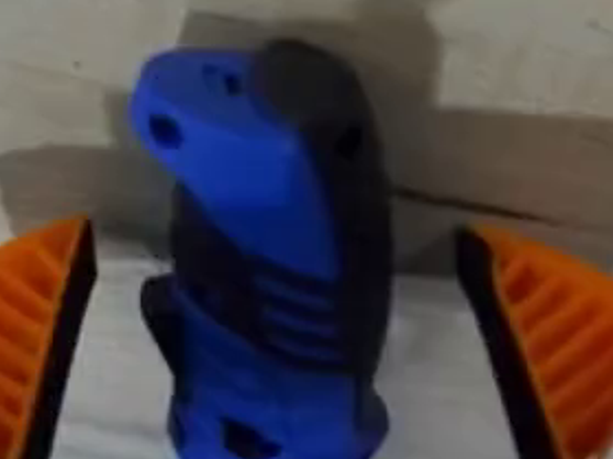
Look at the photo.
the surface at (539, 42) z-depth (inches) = 6.5
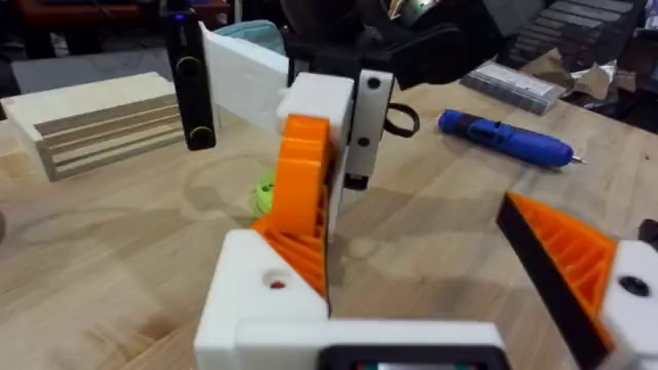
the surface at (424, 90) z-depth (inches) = 30.5
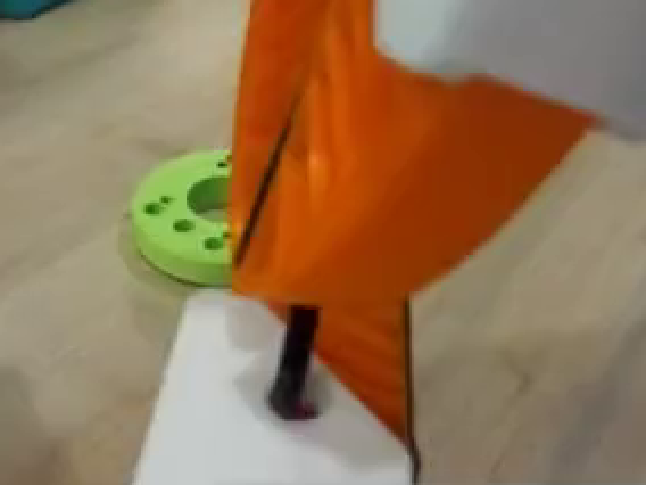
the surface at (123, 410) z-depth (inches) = 13.4
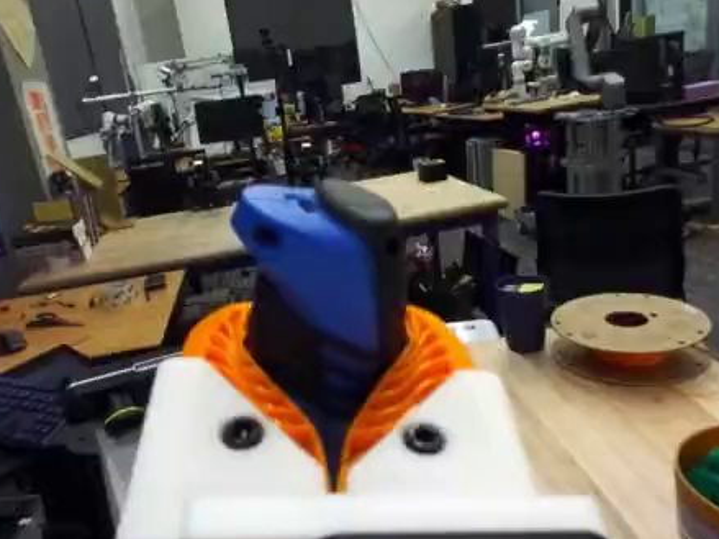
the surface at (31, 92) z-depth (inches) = 116.9
